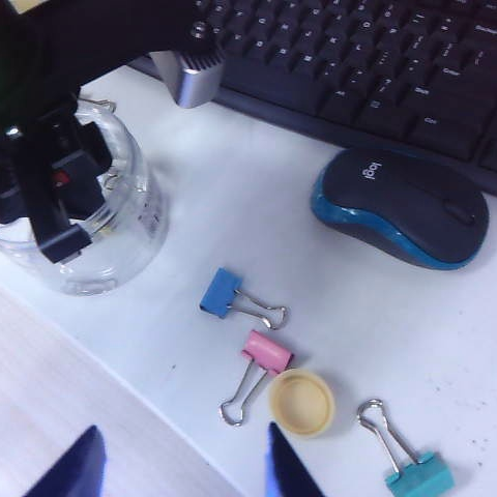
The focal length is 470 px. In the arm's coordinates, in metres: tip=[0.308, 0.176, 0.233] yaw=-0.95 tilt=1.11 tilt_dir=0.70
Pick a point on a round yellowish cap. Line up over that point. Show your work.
Round yellowish cap: at (302, 404)
Where the gripper would land: (263, 494)
Offset right in the picture ~ 0.020 m
Offset up in the picture ~ 0.041 m
Picture right, in the arm's axes = (cos(yaw), sin(yaw)) = (cos(-0.95), sin(-0.95)) = (0.582, -0.813)
Picture up, in the arm's axes = (-sin(yaw), cos(yaw)) = (0.813, 0.582)
Move = offset right * picture right + offset up * picture up = 0.020 * (0.582, -0.813) + 0.041 * (0.813, 0.582) = (0.045, 0.008) m
Target = tip + move = (0.308, 0.176) + (0.045, 0.008) = (0.353, 0.184) m
Distance to move = sqrt(0.045**2 + 0.008**2) = 0.046 m
Lined up before the move (within 0.02 m)? 0.046 >= 0.02, so no
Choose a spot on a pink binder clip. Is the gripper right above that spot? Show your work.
Pink binder clip: at (261, 351)
Where the gripper would land: (263, 494)
Offset right in the picture ~ 0.001 m
Offset up in the picture ~ 0.067 m
Picture right, in the arm's axes = (cos(yaw), sin(yaw)) = (cos(-0.95), sin(-0.95)) = (0.582, -0.813)
Picture up, in the arm's axes = (-sin(yaw), cos(yaw)) = (0.813, 0.582)
Move = offset right * picture right + offset up * picture up = 0.001 * (0.582, -0.813) + 0.067 * (0.813, 0.582) = (0.055, 0.038) m
Target = tip + move = (0.308, 0.176) + (0.055, 0.038) = (0.363, 0.214) m
Distance to move = sqrt(0.055**2 + 0.038**2) = 0.067 m
Lined up (within 0.02 m)? 0.067 >= 0.02, so no
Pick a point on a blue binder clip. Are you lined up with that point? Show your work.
Blue binder clip: at (224, 289)
Where the gripper would land: (263, 494)
Offset right in the picture ~ -0.020 m
Offset up in the picture ~ 0.104 m
Picture right, in the arm's axes = (cos(yaw), sin(yaw)) = (cos(-0.95), sin(-0.95)) = (0.582, -0.813)
Picture up, in the arm's axes = (-sin(yaw), cos(yaw)) = (0.813, 0.582)
Move = offset right * picture right + offset up * picture up = -0.020 * (0.582, -0.813) + 0.104 * (0.813, 0.582) = (0.073, 0.077) m
Target = tip + move = (0.308, 0.176) + (0.073, 0.077) = (0.381, 0.253) m
Distance to move = sqrt(0.073**2 + 0.077**2) = 0.106 m
Lined up (within 0.02 m)? 0.106 >= 0.02, so no
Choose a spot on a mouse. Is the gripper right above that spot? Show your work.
Mouse: at (408, 206)
Where the gripper would land: (263, 494)
Offset right in the picture ~ 0.083 m
Offset up in the picture ~ 0.133 m
Picture right, in the arm's axes = (cos(yaw), sin(yaw)) = (cos(-0.95), sin(-0.95)) = (0.582, -0.813)
Picture up, in the arm's axes = (-sin(yaw), cos(yaw)) = (0.813, 0.582)
Move = offset right * picture right + offset up * picture up = 0.083 * (0.582, -0.813) + 0.133 * (0.813, 0.582) = (0.156, 0.010) m
Target = tip + move = (0.308, 0.176) + (0.156, 0.010) = (0.464, 0.186) m
Distance to move = sqrt(0.156**2 + 0.010**2) = 0.156 m
Lined up (within 0.02 m)? 0.156 >= 0.02, so no
